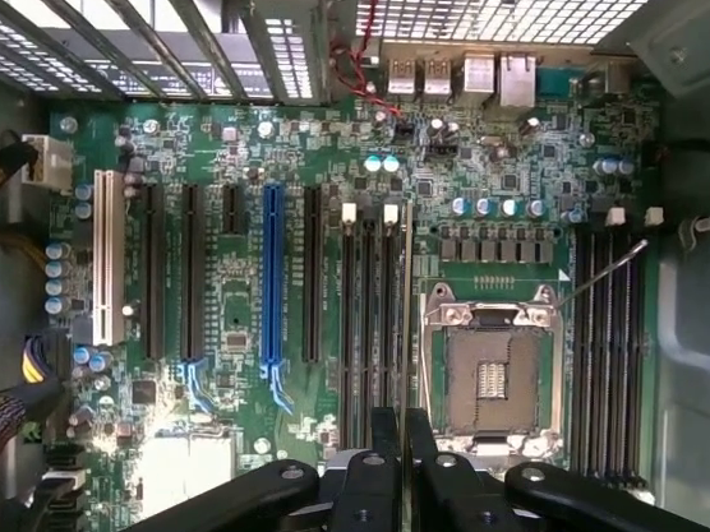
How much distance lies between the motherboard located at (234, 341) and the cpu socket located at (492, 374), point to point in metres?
0.137
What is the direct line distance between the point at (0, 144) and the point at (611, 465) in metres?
0.347
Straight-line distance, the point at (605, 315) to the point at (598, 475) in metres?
0.086
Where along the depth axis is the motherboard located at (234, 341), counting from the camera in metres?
0.262
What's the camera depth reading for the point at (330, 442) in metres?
0.265
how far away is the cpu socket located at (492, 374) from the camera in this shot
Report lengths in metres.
0.266
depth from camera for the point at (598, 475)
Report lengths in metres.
0.267
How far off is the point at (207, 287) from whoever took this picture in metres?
0.262
